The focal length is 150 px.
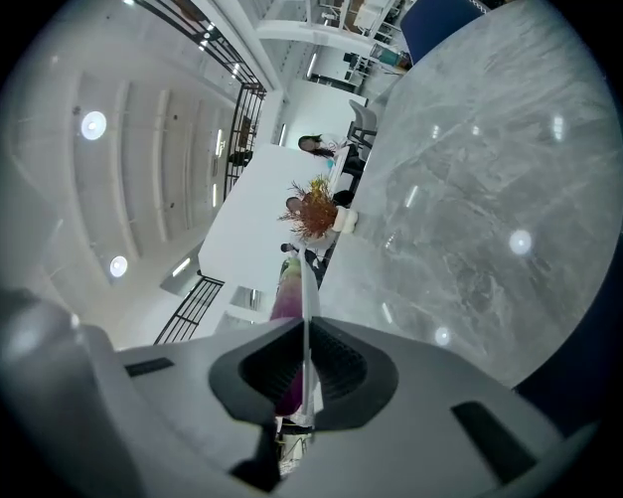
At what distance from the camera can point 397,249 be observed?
38.2cm

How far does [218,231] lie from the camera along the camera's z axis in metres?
4.78

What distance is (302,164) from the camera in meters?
3.63

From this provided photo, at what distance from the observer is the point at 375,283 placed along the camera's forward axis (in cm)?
45.6

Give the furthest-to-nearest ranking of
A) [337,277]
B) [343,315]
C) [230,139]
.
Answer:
[230,139] > [337,277] > [343,315]

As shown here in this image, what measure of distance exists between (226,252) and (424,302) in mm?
6051

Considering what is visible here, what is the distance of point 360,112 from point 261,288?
625.4 cm

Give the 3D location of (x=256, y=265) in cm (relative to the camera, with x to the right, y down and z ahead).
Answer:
(-202.3, 62.6, 536.1)

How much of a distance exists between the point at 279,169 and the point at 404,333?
430.9 cm

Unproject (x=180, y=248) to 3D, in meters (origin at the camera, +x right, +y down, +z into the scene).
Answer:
(-7.287, -0.059, 6.795)

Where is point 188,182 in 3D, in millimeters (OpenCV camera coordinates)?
(-7101, -3857, 6816)

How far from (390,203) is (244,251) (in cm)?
534.3

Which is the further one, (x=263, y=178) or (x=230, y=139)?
(x=230, y=139)

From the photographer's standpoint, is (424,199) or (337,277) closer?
(424,199)

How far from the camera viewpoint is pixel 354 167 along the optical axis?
6.873 feet

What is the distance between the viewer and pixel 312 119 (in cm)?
534.9

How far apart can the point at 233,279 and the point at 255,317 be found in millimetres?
1843

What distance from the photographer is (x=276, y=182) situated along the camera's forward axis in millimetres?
3891

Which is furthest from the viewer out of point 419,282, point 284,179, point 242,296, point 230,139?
point 242,296

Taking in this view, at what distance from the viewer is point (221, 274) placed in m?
5.87

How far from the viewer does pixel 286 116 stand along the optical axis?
532.5 cm

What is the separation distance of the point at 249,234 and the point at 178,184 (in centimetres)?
619.4

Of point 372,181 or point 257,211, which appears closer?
point 372,181
